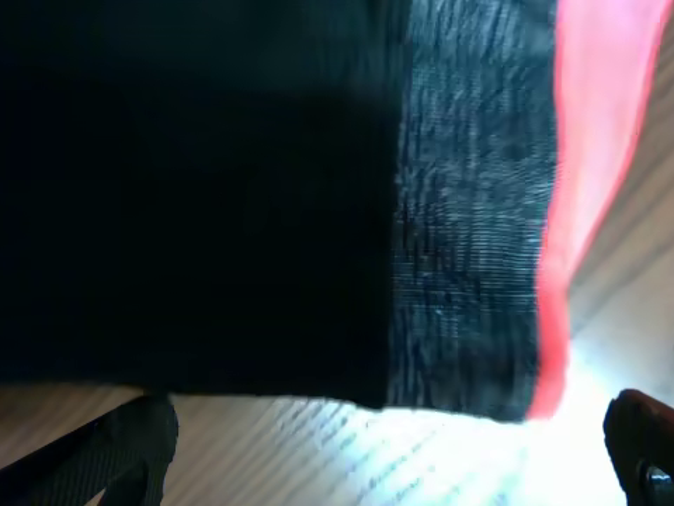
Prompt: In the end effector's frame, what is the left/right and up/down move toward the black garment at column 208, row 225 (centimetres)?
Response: 4.6 left, then 2.8 up

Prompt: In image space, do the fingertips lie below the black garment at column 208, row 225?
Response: yes

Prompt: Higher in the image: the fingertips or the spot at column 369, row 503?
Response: the fingertips

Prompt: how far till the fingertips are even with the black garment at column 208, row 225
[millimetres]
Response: 35

